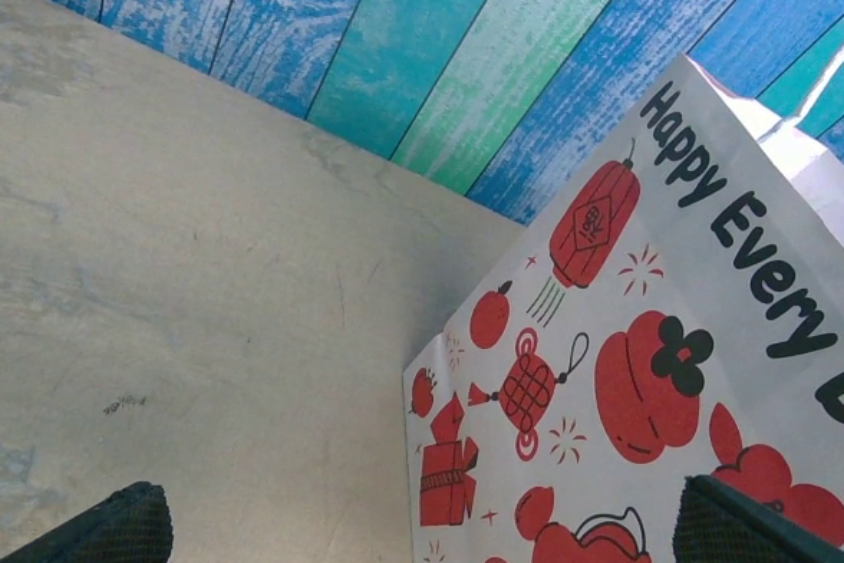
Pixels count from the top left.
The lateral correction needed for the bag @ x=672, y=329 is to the right.
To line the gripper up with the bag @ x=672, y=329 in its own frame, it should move 89 millimeters to the right and 22 millimeters down.
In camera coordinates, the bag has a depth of 199 millimeters.
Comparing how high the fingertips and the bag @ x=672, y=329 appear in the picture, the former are lower.
